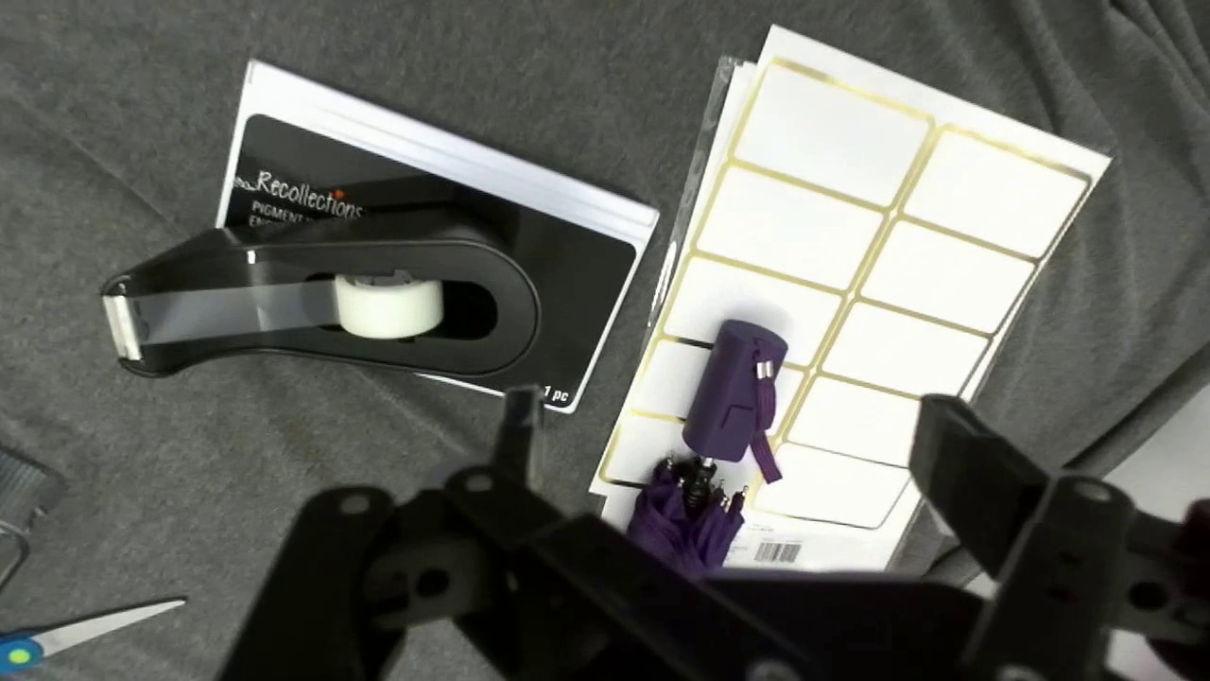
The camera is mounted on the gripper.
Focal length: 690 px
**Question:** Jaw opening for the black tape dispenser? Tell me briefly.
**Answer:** It measures about 6.1 cm.

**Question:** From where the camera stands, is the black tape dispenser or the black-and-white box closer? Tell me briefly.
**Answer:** The closer one is the black tape dispenser.

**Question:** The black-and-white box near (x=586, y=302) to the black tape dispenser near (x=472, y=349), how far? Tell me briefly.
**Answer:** That's roughly 8.8 cm.

